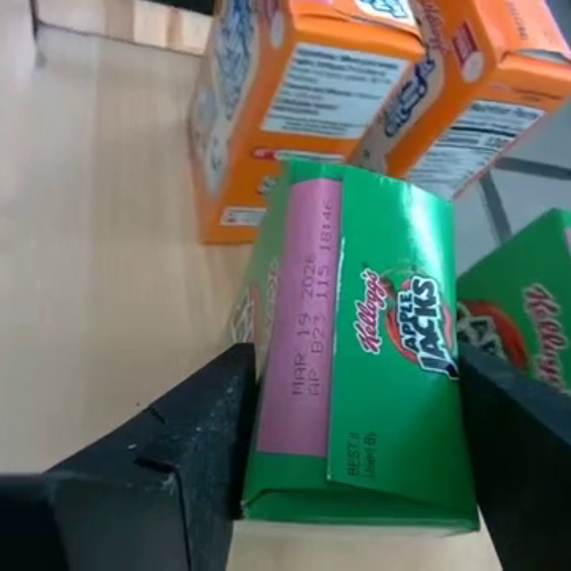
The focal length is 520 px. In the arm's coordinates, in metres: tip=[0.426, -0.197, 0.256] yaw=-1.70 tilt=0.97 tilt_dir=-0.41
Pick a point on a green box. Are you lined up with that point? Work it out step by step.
Green box: at (343, 311)
Going straight down, the gripper lands at: (364, 371)
Gap right in the picture ≈ -0.013 m
Gap up in the picture ≈ 0.003 m
Picture right, in the arm's axes = (cos(yaw), sin(yaw)) = (cos(-1.70), sin(-1.70)) = (-0.129, -0.992)
Picture up, in the arm's axes = (-sin(yaw), cos(yaw)) = (0.992, -0.129)
Move = gap right × picture right + gap up × picture up = -0.013 × (-0.129, -0.992) + 0.003 × (0.992, -0.129) = (0.005, 0.013) m
New position = tip + move = (0.426, -0.197) + (0.005, 0.013) = (0.431, -0.184) m
Distance to move = √(0.005² + 0.013²) = 0.014 m
Lined up (within 0.02 m)? 0.014 < 0.02, so yes
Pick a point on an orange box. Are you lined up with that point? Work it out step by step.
Orange box: at (308, 61)
Going straight down, the gripper lands at: (364, 371)
Gap right in the picture ≈ -0.016 m
Gap up in the picture ≈ 0.087 m
Picture right, in the arm's axes = (cos(yaw), sin(yaw)) = (cos(-1.70), sin(-1.70)) = (-0.129, -0.992)
Picture up, in the arm's axes = (-sin(yaw), cos(yaw)) = (0.992, -0.129)
Move = gap right × picture right + gap up × picture up = -0.016 × (-0.129, -0.992) + 0.087 × (0.992, -0.129) = (0.088, 0.005) m
New position = tip + move = (0.426, -0.197) + (0.088, 0.005) = (0.514, -0.192) m
Distance to move = √(0.088² + 0.005²) = 0.088 m
Lined up (within 0.02 m)? 0.088 ≥ 0.02, so no
